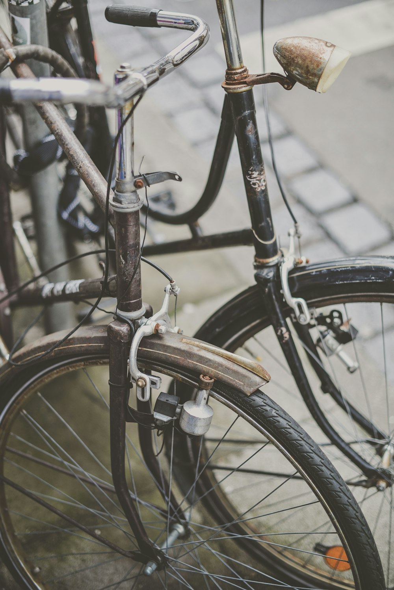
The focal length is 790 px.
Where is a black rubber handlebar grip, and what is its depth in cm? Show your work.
Position in the image: (132, 15)
Edge pixels: (105, 12), (155, 17)
Size in pixels = √((155 − 105)² + (17 − 12)²) = 50 px
True size ≈ 7.8 cm
Depth = focal length × true size ÷ size in pixels = 790 × 7.8 ÷ 50 = 123.2 cm
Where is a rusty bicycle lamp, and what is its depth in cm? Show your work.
Position in the image: (296, 66)
Edge pixels: (223, 82), (349, 54)
Size in pixels = √((349 − 223)² + (82 − 54)²) = 129 px
True size ≈ 17.7 cm
Depth = focal length × true size ÷ size in pixels = 790 × 17.7 ÷ 129 = 108.4 cm
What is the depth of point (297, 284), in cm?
124.6
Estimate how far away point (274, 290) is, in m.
1.241
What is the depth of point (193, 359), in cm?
112.6
